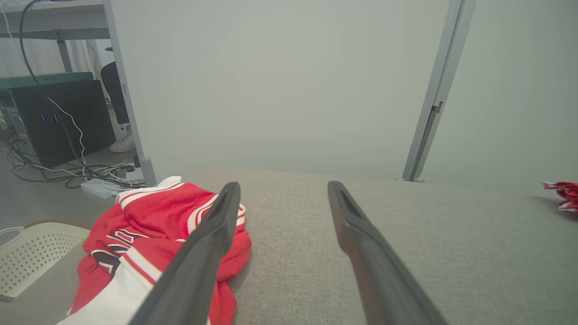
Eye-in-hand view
[request] Next: the black computer case near 59,122 or pixel 361,194, which is closer to the camera?
1. the black computer case near 59,122 2. pixel 361,194
[reply] 2
[request] Is the jersey near 162,212 or is pixel 262,140 the farther one from the camera?
1. pixel 262,140 2. the jersey near 162,212
[reply] 1
[request] How far back from the lens is pixel 328,300?
1. 16 inches 2. 8 inches 3. 31 inches
[reply] 2
[request] Check: pixel 527,83 nearer than 50 inches to camera?
1. Yes 2. No
[reply] 1
[request] If you measured straight from the jersey near 162,212 to pixel 343,308 with a ruler, what would you get?
1. 18 inches 2. 9 inches
[reply] 2
